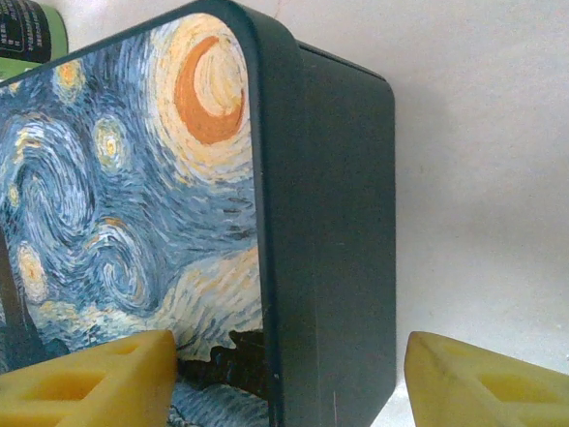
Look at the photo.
[request] Pixel x=254, y=265 is how far from the camera? Roughly is fine.
[reply] approx. 7 cm
[request] What is the distance between the camera and the blue starry-night painted tin at x=125, y=204? Roughly is fine.
[reply] approx. 10 cm
[request] what depth is pixel x=421, y=45 at
Roughly is fine.
[reply] approx. 12 cm
